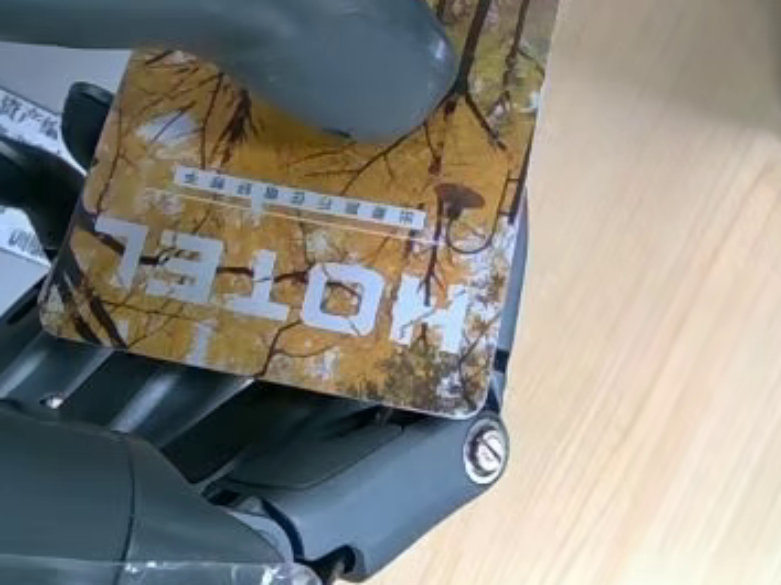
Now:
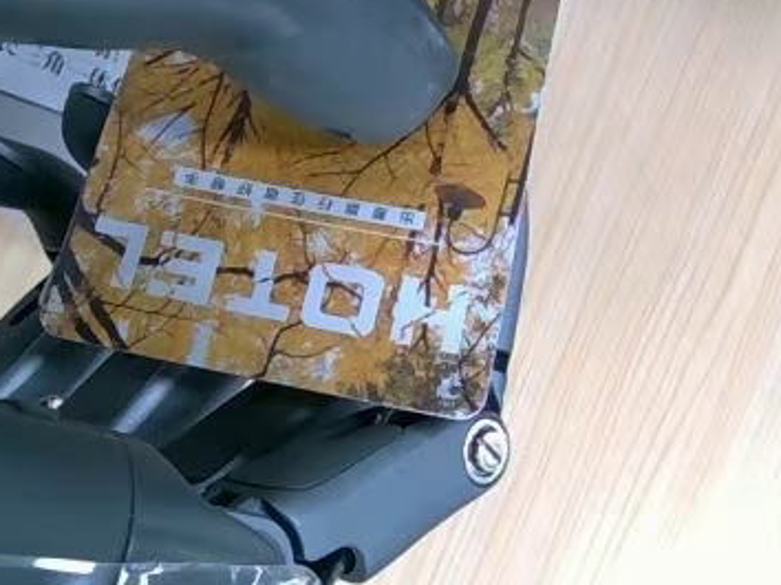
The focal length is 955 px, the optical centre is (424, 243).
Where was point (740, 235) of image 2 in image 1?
[653, 367]
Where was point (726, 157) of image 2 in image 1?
[645, 295]
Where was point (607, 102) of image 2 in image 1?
[534, 240]
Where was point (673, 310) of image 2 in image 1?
[584, 436]
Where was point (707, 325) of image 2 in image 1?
[615, 451]
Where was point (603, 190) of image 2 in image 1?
[524, 322]
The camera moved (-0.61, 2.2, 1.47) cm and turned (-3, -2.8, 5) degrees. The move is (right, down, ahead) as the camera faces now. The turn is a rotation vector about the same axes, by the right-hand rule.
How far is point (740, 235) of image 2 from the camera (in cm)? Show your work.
Match in image 1: (653, 367)
Lens distortion: small
Corrected for the turn = (653, 367) rotated by (3, 2.8, -5) degrees = (710, 295)
Parallax in y = 295 - 235 = 60 px
Pixels from centre = 295 - 243 = 52 px
Depth = (focal length × move down - pixels from centre × move ahead) / parallax = (955 × 2.2 - 52 × 1.47) / 60 = (2101 - 76.44) / 60 = 2024.56 / 60 = 33.7 cm
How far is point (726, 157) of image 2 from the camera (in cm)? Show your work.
Match in image 1: (645, 295)
Lens distortion: small
Corrected for the turn = (645, 295) rotated by (3, 2.8, -5) degrees = (696, 224)
Parallax in y = 224 - 157 = 67 px
Pixels from centre = 224 - 243 = -19 px
Depth = (focal length × move down - pixels from centre × move ahead) / parallax = (955 × 2.2 - (-19) × 1.47) / 67 = (2101 - (-27.93)) / 67 = 2128.93 / 67 = 31.8 cm
